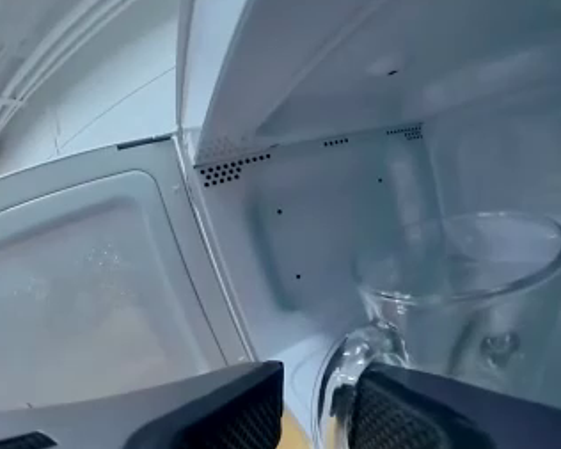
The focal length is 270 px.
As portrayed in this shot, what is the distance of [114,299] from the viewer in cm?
18.0

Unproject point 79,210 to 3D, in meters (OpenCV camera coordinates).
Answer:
(-0.140, -0.010, 0.167)

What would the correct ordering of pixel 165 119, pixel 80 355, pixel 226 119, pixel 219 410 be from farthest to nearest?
1. pixel 165 119
2. pixel 80 355
3. pixel 226 119
4. pixel 219 410

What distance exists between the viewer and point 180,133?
201 mm

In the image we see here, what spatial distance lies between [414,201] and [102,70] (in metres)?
3.054

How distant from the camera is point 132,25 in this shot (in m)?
1.996

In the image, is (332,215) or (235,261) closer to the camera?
(235,261)

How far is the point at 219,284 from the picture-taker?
219 mm

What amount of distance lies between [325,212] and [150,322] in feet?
0.609

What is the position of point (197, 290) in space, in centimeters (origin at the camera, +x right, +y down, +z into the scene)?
(-6.7, 5.2, 21.1)

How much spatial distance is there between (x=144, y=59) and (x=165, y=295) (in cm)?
259.4

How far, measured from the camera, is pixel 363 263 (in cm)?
28.9

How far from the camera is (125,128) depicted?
2217 millimetres

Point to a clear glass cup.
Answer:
(480, 293)

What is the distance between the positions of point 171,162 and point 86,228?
0.078 metres

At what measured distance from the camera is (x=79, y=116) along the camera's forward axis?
2.376 metres

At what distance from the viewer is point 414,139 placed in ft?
0.898

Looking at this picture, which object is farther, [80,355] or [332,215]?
[332,215]
